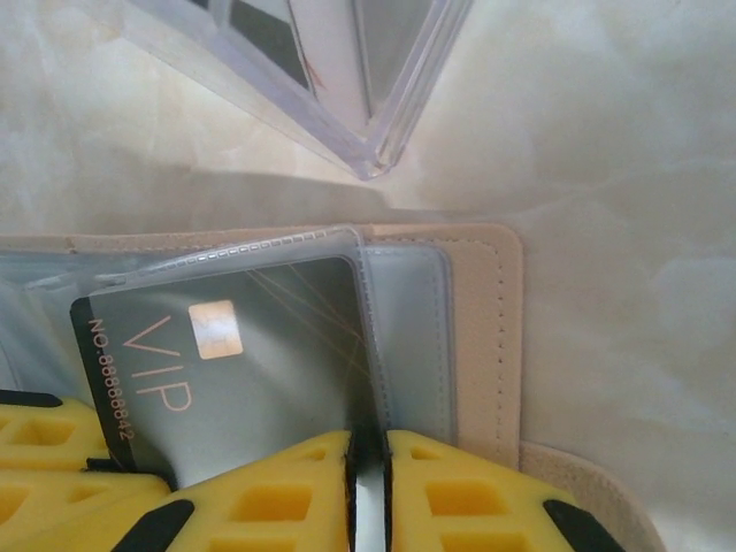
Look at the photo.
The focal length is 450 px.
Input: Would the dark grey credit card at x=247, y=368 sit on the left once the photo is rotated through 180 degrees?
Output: no
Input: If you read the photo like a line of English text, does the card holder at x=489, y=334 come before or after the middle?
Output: after
